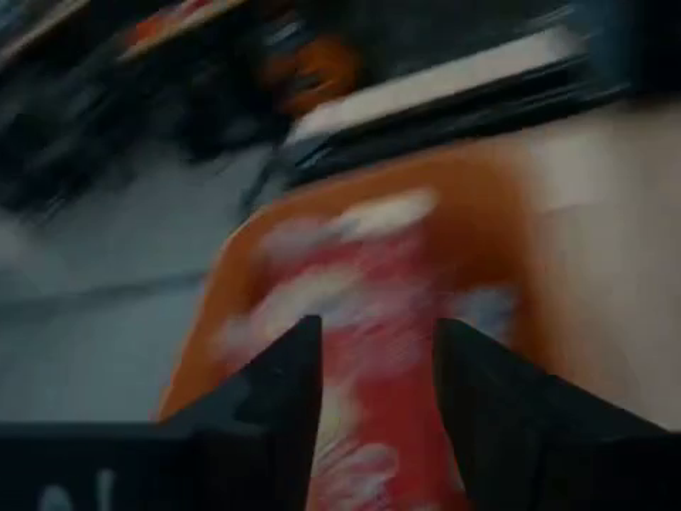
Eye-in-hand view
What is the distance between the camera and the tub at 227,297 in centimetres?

The z-distance from the camera to the tub at 227,297 is 25.4 cm.

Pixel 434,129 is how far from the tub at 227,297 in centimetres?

The vector from the tub at 227,297 to pixel 434,129 has a length of 31.2 cm.

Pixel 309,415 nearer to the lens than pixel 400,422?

Yep

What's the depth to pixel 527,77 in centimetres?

From the lens, pixel 527,77 is about 46.4 cm away.

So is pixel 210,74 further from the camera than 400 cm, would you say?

Nope

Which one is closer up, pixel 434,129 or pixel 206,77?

Looking at pixel 434,129 and pixel 206,77, what sits nearer the lens is pixel 434,129.

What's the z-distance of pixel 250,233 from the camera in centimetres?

Pixel 250,233 sits 27.8 cm from the camera.

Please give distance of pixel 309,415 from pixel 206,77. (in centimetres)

The segment joining pixel 309,415 and pixel 206,77 has a length of 287.4 cm.

